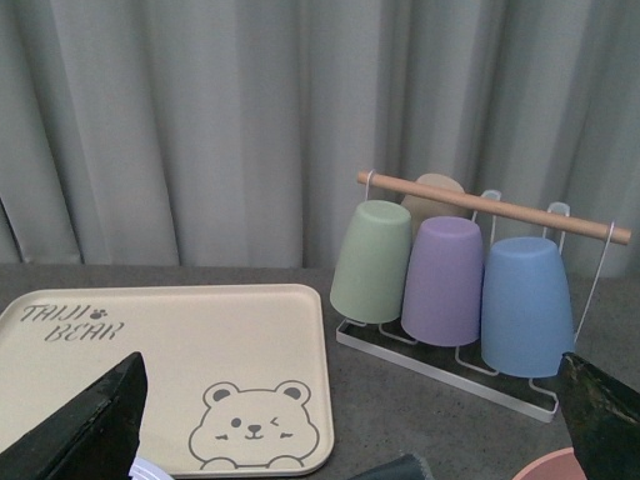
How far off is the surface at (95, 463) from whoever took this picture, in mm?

About 77 millimeters

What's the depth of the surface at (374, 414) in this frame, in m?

About 0.472 meters

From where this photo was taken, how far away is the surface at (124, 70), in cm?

About 56.3 centimeters

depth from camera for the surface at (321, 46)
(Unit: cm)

About 58.4 centimeters

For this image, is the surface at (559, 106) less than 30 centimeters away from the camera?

No

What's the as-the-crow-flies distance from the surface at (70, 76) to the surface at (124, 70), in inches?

About 2.4 inches

